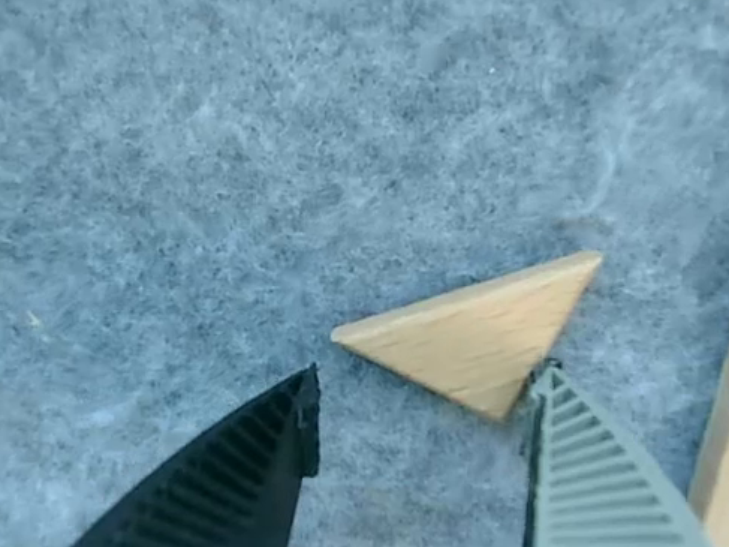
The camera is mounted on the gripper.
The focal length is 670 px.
From the camera, how far is the wooden triangle at (478, 342)? Use cm. Round it.
Answer: about 12 cm
Is the distance from the camera to the point at (253, 522) greater than the distance to the point at (400, 400)? Write 1 for yes and 0 for no.
Answer: 0
Measure the point at (609, 219) to the point at (271, 357), straight line. Use cm. Round it.
Answer: about 7 cm
Length of the straight line joining the wooden triangle at (478, 342) and the point at (253, 522)? Use cm. Round it.
Answer: about 5 cm
